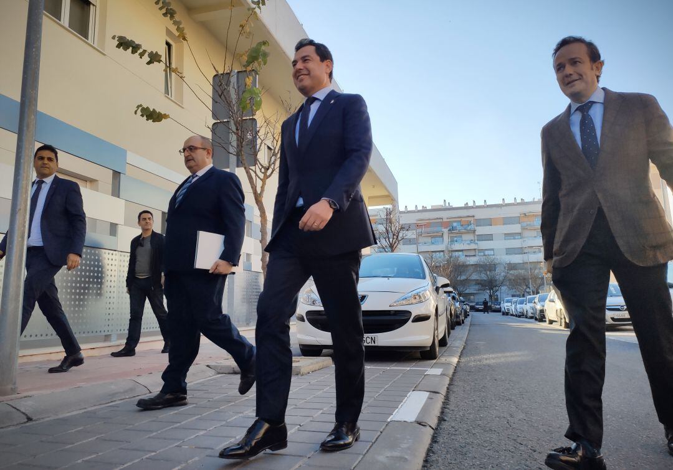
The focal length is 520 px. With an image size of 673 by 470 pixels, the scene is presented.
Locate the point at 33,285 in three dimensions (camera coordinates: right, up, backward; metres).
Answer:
(-2.59, -0.43, -4.42)

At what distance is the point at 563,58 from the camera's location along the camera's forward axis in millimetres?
2623

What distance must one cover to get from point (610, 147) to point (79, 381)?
425 cm

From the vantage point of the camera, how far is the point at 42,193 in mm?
4703

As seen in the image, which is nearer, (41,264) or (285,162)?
(285,162)

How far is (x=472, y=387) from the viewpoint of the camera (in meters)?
5.02

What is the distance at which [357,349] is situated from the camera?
269 centimetres

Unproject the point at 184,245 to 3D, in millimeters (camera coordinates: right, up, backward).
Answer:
(-1080, -75, -3680)

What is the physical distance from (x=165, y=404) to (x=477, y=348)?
7092 mm

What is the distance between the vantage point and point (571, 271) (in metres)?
2.49

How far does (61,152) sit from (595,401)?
24.1ft

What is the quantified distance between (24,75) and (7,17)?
331 centimetres

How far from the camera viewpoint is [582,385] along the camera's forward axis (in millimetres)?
2340

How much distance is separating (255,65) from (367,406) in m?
5.03

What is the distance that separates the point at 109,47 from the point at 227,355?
5.43m

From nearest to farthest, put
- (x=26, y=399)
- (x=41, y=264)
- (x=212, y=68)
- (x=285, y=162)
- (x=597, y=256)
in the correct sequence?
1. (x=597, y=256)
2. (x=285, y=162)
3. (x=26, y=399)
4. (x=41, y=264)
5. (x=212, y=68)

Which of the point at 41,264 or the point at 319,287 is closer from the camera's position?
the point at 319,287

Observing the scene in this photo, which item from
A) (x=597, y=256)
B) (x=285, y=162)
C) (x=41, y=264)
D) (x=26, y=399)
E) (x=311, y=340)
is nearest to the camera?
(x=597, y=256)

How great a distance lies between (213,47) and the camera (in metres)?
11.9

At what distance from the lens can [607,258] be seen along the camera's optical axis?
2.46 m

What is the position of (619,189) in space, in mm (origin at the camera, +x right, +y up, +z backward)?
(1334, 215, -2439)

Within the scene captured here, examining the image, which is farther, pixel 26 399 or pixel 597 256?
pixel 26 399

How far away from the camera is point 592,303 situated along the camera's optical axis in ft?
7.88
